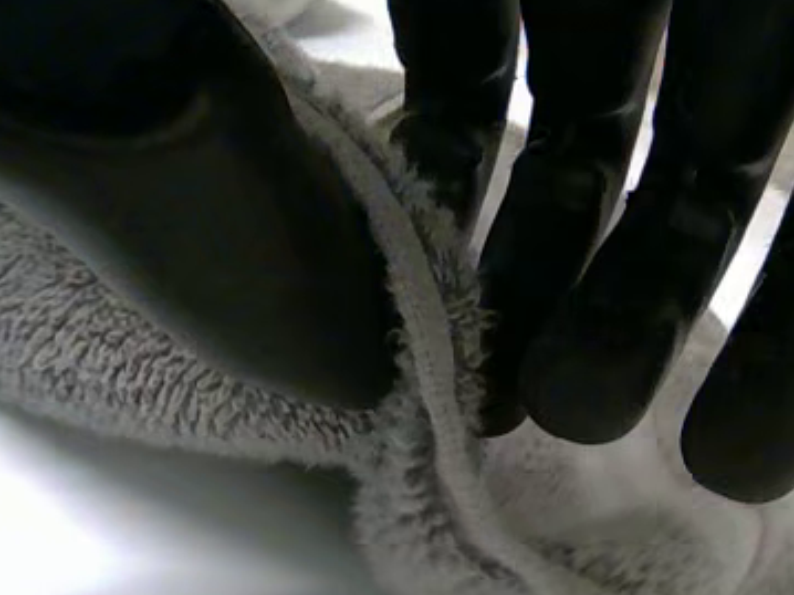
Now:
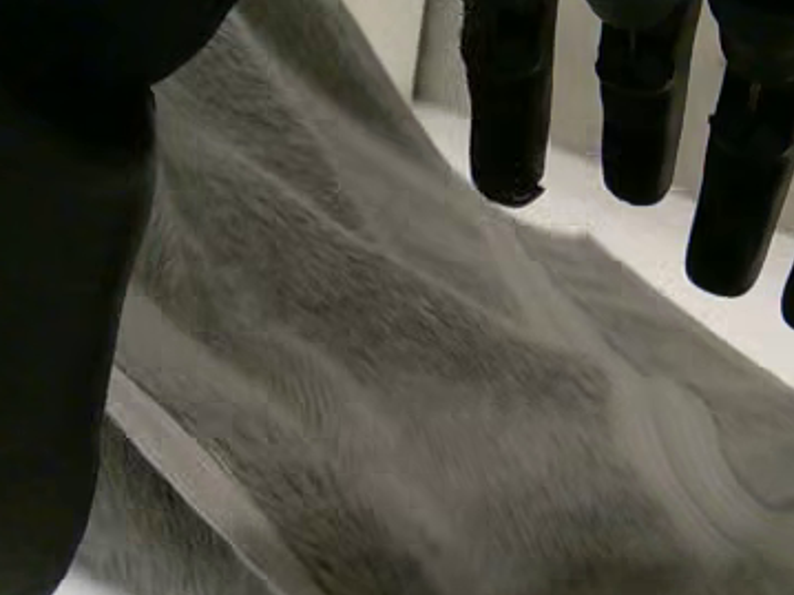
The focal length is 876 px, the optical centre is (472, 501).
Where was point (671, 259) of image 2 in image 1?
hidden
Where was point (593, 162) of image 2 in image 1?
hidden
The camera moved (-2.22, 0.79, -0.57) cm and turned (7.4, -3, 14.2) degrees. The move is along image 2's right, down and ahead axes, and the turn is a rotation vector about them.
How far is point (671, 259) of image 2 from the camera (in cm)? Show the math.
Same point in image 1: hidden, so can't triangulate
Depth ≈ 56.7 cm
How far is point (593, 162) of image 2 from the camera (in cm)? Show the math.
Same point in image 1: hidden, so can't triangulate
Depth ≈ 80.2 cm
